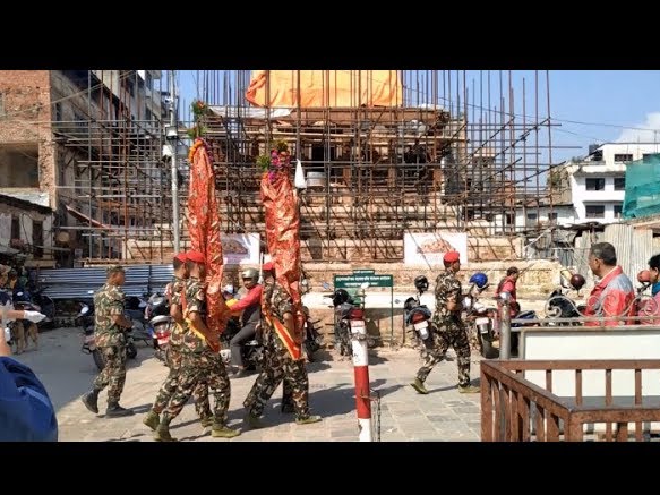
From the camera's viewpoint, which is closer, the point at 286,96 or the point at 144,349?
the point at 144,349

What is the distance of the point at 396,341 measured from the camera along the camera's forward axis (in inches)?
386

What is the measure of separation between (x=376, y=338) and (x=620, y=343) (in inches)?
226

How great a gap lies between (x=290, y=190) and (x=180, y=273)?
174cm

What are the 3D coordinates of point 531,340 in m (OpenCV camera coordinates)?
(1.44, 0.66, 4.14)

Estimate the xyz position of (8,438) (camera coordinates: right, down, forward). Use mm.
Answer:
(-1159, 689, 2058)

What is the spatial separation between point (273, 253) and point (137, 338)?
5.17 m

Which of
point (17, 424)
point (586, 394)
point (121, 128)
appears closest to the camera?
point (17, 424)

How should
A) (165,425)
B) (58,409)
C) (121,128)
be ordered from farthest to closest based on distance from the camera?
1. (121,128)
2. (58,409)
3. (165,425)

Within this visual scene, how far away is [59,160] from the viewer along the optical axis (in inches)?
944

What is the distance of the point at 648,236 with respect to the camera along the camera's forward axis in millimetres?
17314

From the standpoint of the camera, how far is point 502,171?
1706 cm

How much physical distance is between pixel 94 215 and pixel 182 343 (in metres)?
24.7

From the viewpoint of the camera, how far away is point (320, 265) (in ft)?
44.2

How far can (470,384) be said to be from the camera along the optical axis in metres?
6.80

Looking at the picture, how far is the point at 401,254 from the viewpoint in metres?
15.3

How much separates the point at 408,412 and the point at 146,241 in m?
11.5

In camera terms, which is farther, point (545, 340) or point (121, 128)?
point (121, 128)

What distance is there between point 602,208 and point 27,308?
41.4 meters

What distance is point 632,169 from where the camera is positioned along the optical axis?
23.4m

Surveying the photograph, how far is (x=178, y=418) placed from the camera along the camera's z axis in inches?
235

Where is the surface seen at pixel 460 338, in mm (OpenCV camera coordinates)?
(1505, 1048, 6678)

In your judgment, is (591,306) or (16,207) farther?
(16,207)
